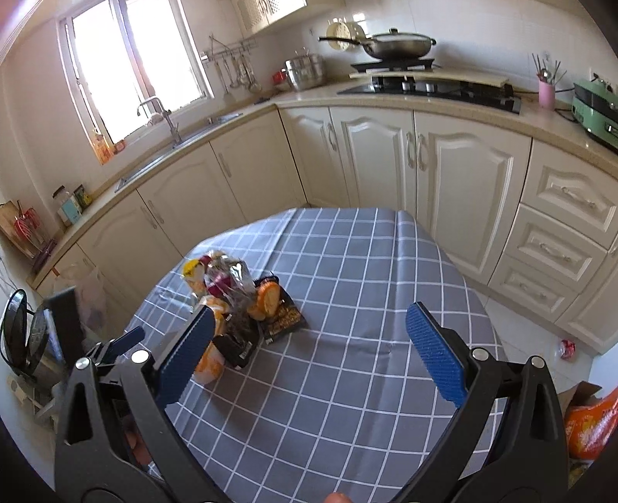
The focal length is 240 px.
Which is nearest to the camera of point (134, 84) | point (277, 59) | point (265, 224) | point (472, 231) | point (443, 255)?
point (443, 255)

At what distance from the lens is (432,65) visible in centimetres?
82.9

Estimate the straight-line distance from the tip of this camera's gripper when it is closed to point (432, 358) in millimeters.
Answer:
70

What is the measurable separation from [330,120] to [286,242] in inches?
32.35

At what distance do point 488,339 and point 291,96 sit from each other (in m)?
1.435

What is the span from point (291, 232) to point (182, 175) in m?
0.911

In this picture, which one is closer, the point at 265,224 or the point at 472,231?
the point at 265,224

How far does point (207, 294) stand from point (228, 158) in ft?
3.339

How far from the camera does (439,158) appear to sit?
0.707m

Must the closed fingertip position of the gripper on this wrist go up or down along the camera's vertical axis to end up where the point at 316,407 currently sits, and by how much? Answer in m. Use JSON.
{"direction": "down", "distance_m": 0.131}

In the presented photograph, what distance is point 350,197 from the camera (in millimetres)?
1260

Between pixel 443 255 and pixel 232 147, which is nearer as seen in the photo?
pixel 443 255

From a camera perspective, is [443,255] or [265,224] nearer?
[443,255]

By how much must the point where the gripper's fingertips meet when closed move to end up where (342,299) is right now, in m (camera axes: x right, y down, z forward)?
(0.038, 0.037, 0.157)

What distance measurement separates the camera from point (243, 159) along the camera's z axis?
121.0 centimetres

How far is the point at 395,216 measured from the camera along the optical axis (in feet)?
1.220

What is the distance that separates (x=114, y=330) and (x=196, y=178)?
105.2cm

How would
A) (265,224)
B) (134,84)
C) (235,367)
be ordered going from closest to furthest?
(235,367) → (265,224) → (134,84)

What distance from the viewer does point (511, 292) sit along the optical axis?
28.46 inches

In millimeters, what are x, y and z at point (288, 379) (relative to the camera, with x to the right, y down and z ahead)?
(-24, 151, 226)

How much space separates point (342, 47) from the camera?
1.164 m

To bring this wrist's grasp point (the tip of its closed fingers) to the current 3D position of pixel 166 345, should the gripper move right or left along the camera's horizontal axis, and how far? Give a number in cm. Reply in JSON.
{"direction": "left", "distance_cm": 5.6}

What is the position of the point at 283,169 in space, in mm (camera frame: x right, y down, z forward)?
(-166, -424, 1402)

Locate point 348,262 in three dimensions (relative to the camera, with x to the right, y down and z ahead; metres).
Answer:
(0.053, 0.032, 0.325)

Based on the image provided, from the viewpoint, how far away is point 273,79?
62.04 inches

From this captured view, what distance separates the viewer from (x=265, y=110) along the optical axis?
116.3 cm

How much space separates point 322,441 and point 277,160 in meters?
1.373
